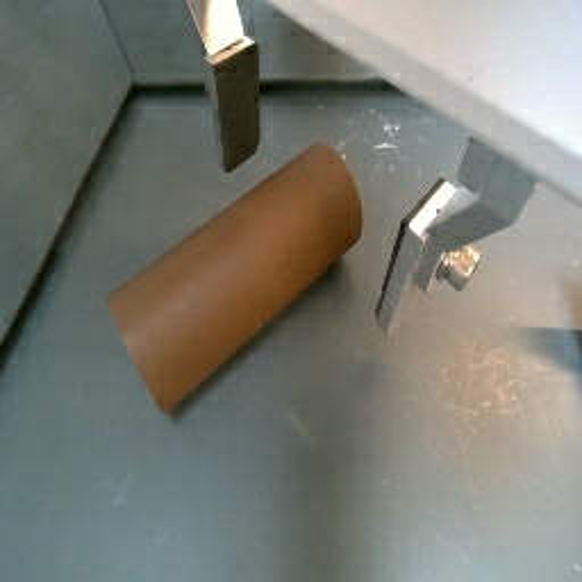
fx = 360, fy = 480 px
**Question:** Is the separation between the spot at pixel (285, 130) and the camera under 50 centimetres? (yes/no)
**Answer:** yes

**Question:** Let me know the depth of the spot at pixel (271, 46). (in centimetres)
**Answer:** 23.8 centimetres

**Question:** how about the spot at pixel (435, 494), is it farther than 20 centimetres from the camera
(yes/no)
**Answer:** no

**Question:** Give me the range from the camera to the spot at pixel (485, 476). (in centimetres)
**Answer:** 12.6 centimetres

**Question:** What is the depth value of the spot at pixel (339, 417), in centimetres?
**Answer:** 13.9 centimetres

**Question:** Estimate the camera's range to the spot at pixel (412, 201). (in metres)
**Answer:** 0.191 metres

